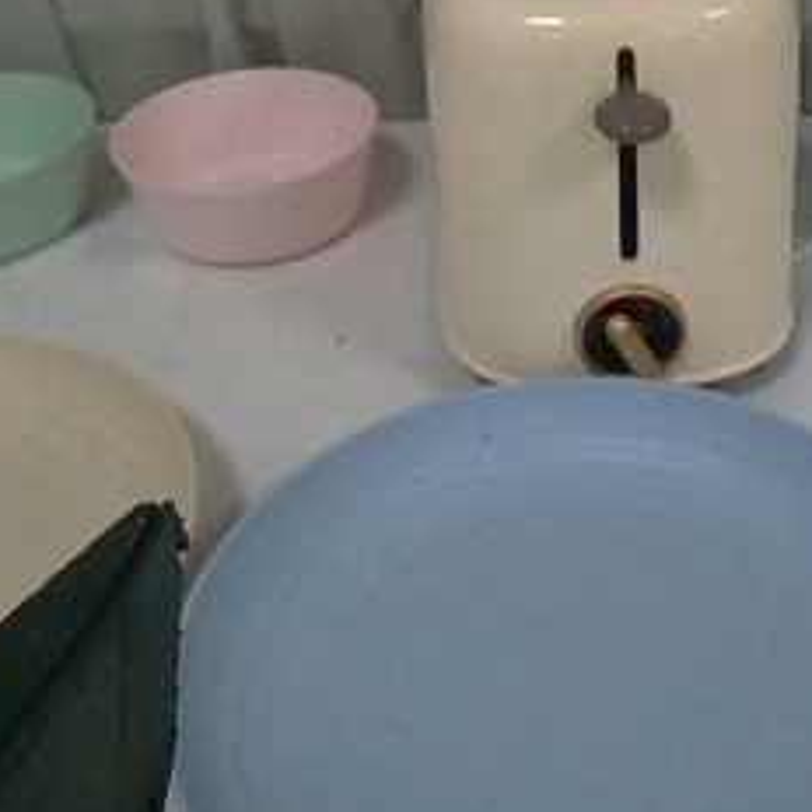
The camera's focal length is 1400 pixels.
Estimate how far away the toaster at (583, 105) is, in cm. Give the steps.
Actual size ~ 12.7 cm
Edges: (428, 105), (796, 105)
Size in pixels = 796 - 428 = 368 px
Distance = focal length * actual size / size in pixels = 1400 * 12.7 / 368 = 48.3 cm
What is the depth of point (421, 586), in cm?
43.9
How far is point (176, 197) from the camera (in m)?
0.591
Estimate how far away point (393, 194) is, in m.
0.666
